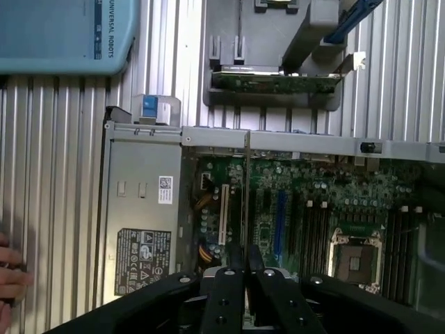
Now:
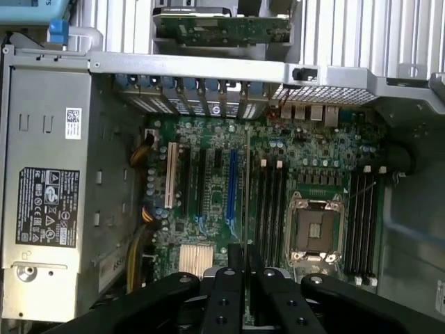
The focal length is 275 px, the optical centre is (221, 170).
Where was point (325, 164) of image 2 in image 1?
[364, 204]
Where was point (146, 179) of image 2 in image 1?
[200, 218]
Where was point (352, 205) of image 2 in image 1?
[389, 240]
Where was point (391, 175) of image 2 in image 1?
[427, 215]
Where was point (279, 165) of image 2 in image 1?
[324, 206]
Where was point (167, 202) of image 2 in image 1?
[220, 239]
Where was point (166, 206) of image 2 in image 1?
[220, 243]
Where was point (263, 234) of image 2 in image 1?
[307, 267]
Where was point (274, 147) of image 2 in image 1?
[318, 188]
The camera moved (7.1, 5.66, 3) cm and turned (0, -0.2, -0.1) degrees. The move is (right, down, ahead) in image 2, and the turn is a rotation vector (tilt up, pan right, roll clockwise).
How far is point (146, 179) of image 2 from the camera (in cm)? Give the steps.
Match in image 1: (200, 218)
Lens distortion: small
Corrected for the turn = (200, 218) rotated by (0, 0.2, 0.1) degrees = (201, 218)
Shift in x = 201 - 146 = 55 px
Pixels from centre = 201 - 221 = -20 px
Depth = (focal length * move right - pixels from centre * move ahead) / shift = (275 * 7.1 - (-20) * 3) / 55 = (1952.5 - (-60)) / 55 = 2012.5 / 55 = 36.6 cm
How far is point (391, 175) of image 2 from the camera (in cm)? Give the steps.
Match in image 1: (427, 215)
Lens distortion: small
Corrected for the turn = (427, 215) rotated by (0, 0.2, 0.1) degrees = (428, 215)
Shift in y = 215 - 175 = 40 px
Pixels from centre = 215 - 170 = 45 px
Depth = (focal length * move down - pixels from centre * move ahead) / shift = (275 * 5.66 - 45 * 3) / 40 = (1556.5 - 135) / 40 = 1421.5 / 40 = 35.5 cm
